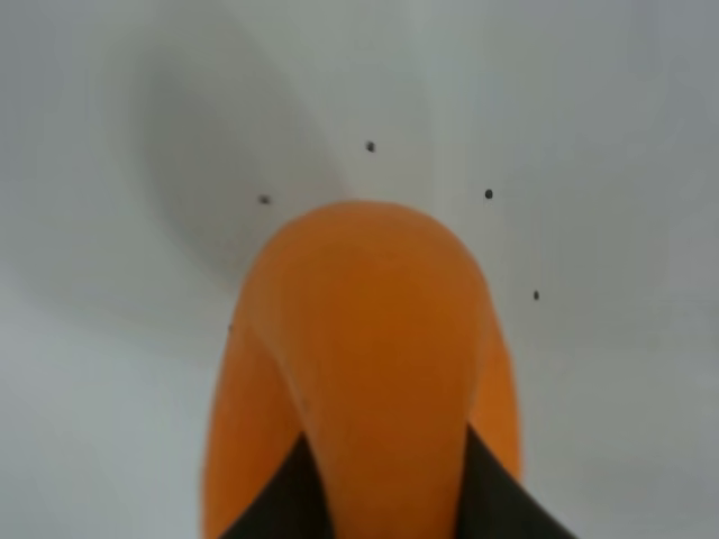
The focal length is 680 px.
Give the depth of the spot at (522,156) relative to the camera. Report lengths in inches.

Estimated at 6.9 inches.

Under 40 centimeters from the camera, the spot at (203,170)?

yes

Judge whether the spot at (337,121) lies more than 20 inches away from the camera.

no

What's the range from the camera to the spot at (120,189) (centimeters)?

17.8 centimeters from the camera.

